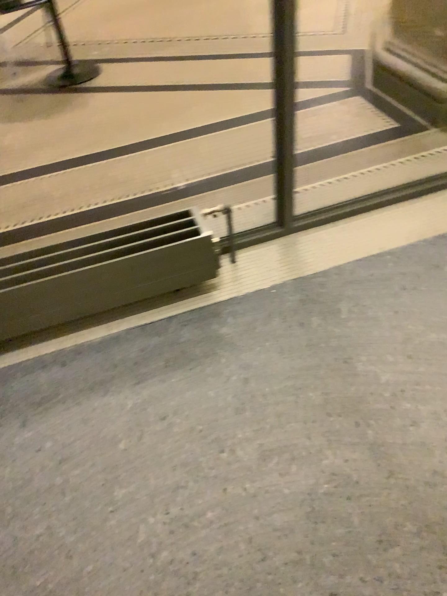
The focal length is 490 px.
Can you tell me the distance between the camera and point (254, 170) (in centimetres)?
261

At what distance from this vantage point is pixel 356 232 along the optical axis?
213 cm

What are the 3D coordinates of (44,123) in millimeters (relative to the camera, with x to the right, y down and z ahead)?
(-1209, -1142, 3342)

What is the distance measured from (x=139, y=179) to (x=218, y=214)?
0.74m

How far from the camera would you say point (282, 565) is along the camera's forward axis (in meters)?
1.21

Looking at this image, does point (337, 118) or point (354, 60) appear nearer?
point (337, 118)

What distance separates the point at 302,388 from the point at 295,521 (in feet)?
1.38

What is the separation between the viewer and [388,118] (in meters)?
2.88

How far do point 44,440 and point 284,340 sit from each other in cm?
85

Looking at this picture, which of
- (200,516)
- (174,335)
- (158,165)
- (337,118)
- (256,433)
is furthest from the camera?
(337,118)

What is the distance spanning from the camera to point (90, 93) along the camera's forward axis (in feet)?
12.1

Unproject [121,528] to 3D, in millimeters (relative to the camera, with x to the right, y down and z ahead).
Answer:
(-270, 632, 1314)

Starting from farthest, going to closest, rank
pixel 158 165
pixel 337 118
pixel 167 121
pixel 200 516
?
pixel 167 121, pixel 337 118, pixel 158 165, pixel 200 516

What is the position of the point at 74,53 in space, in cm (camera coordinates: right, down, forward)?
(-133, -213, 441)

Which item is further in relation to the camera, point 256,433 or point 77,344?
point 77,344

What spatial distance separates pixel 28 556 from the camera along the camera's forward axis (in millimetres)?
1290

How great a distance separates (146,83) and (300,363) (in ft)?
9.30

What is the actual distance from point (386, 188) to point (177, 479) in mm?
1663

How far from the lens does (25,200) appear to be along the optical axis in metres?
2.63

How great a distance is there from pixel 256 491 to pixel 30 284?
986 mm

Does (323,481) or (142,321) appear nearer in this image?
(323,481)

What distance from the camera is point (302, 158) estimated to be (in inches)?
103

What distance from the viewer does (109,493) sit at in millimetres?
1388
